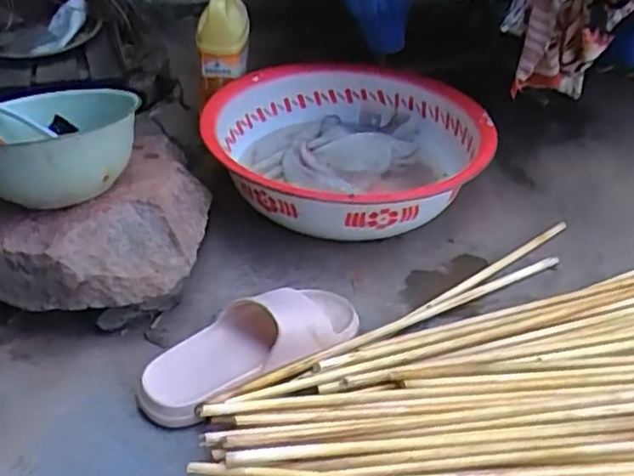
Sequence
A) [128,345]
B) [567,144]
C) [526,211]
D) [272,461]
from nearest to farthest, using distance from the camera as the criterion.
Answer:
[272,461] → [128,345] → [526,211] → [567,144]

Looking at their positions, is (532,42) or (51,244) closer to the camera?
(51,244)

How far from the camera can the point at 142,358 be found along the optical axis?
708 mm

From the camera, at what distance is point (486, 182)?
1.009 meters

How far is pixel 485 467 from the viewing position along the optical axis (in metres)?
0.611

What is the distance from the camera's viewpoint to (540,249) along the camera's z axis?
2.978 feet

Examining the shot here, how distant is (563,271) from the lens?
87.7 centimetres

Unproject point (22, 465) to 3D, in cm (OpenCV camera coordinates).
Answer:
(-27.6, 21.3, 62.8)

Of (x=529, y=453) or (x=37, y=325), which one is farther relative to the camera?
(x=37, y=325)

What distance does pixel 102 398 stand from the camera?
685mm

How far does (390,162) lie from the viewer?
3.501 ft

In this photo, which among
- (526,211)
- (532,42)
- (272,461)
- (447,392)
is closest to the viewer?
(272,461)

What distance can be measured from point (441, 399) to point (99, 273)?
0.375 metres

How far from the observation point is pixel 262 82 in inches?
39.98

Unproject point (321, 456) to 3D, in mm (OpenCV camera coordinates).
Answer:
(4, 196, 603)

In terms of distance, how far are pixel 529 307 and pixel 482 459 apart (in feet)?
0.768

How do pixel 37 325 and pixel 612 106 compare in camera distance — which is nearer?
pixel 37 325

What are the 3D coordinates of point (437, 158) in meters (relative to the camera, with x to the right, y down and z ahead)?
(0.182, -0.120, 1.015)

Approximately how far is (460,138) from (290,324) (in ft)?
1.524

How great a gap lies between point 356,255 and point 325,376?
224 mm

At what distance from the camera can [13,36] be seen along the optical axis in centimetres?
111.6

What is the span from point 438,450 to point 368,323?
0.202 metres

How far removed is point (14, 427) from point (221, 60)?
60.4 centimetres
